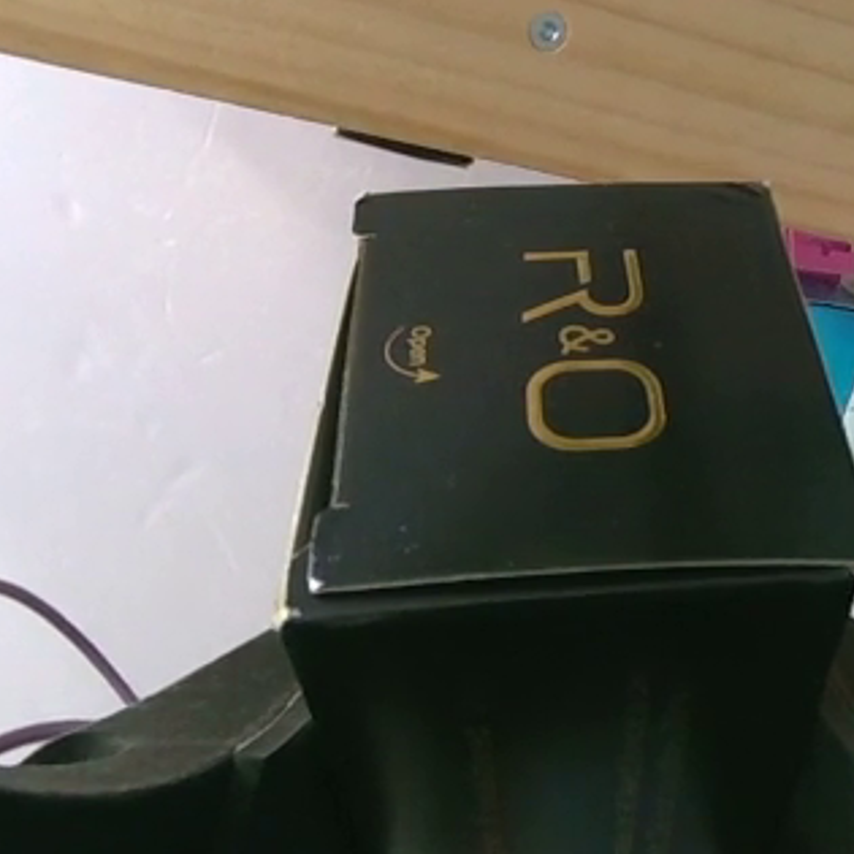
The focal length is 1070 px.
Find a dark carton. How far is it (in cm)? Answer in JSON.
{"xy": [581, 527], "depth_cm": 7.4}
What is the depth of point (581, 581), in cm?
7.2
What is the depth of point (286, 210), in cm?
80.5
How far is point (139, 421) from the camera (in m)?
0.791
